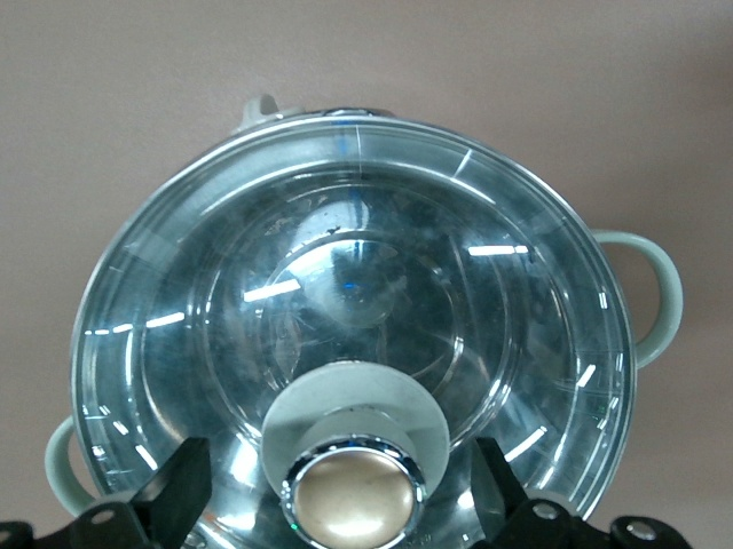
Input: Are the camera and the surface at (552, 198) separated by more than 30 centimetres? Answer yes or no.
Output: no
